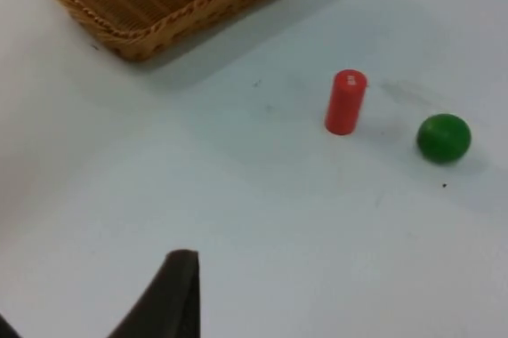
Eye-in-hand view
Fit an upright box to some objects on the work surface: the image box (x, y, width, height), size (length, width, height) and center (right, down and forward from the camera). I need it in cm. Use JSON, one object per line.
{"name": "green ball", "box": [416, 114, 56, 50], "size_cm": [3.9, 3.1, 3.9], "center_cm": [16.2, -2.2, 48.4]}
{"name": "red cylinder", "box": [325, 69, 42, 66], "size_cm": [2.7, 2.3, 6.1], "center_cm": [8.1, -5.7, 49.2]}

